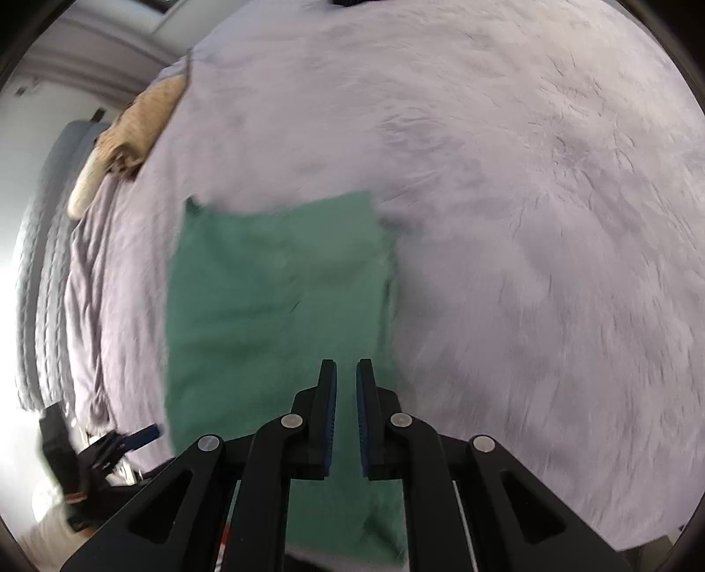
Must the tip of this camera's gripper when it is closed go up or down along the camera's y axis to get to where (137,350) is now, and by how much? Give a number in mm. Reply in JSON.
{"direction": "down", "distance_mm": 51}

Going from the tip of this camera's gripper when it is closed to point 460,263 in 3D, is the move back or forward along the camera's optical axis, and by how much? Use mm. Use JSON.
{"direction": "forward", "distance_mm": 35}

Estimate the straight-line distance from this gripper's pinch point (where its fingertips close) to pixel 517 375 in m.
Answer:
0.101

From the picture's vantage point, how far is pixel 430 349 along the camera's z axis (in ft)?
0.537

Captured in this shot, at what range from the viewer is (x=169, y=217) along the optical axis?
35.4cm

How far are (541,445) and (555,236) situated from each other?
135mm

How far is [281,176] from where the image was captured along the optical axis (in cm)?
25.1

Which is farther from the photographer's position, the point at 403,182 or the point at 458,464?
the point at 403,182

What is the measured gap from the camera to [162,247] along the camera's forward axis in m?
0.353

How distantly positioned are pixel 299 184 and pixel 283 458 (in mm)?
235

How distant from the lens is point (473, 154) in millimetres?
168

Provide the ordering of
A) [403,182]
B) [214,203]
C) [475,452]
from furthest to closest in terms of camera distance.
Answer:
[214,203], [403,182], [475,452]

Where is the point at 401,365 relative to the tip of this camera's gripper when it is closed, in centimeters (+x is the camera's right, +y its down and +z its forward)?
(3.3, 0.4, 3.9)

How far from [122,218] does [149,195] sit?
0.247m

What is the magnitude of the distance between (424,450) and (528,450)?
0.120m

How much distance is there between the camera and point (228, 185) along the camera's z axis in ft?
0.953

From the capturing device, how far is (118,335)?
1.473 ft

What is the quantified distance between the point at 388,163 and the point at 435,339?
142 mm

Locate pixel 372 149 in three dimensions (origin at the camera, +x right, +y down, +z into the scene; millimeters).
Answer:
(21, -132, 208)

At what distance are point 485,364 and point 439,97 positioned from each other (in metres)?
0.225

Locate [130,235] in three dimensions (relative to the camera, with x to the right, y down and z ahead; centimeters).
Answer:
(-52.5, -16.0, 48.4)

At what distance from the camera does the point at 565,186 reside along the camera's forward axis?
0.132 m

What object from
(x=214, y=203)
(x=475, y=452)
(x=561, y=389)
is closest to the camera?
(x=475, y=452)

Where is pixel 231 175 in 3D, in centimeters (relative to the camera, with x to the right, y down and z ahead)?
(-14.6, -15.8, 29.2)

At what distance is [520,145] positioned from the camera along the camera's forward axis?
0.150 m

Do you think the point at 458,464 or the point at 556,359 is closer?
the point at 458,464

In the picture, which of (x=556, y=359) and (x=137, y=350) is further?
(x=137, y=350)
